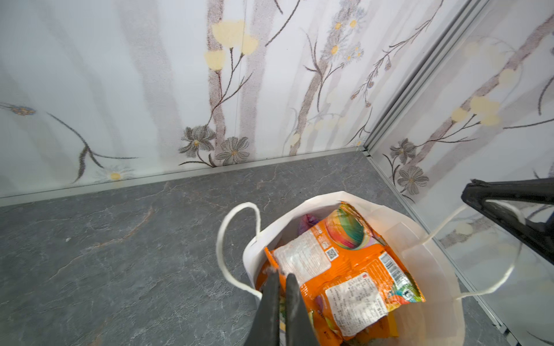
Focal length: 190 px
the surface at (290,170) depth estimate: 62.6 centimeters
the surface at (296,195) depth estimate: 57.7 centimeters
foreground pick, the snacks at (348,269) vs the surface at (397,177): The snacks at (348,269)
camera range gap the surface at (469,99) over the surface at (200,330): 22.0 centimeters
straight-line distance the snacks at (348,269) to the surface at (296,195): 35.7 centimeters
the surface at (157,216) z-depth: 42.5 centimeters
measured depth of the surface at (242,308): 37.7 centimeters
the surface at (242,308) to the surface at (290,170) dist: 37.1 centimeters
